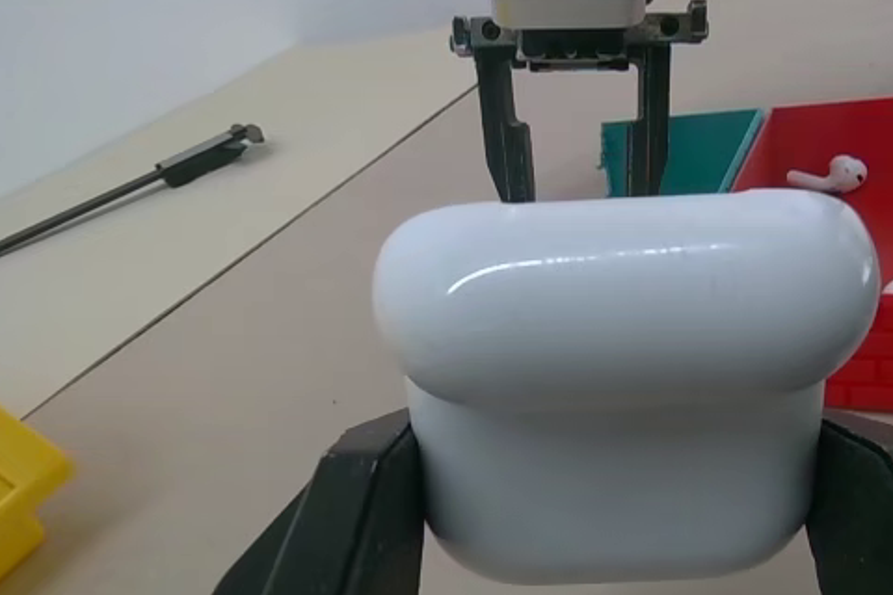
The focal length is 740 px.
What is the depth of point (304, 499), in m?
0.07
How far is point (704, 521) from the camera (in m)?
0.09
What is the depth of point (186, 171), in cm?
50.8
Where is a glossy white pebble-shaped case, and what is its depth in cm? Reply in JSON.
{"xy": [618, 361], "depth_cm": 7.0}
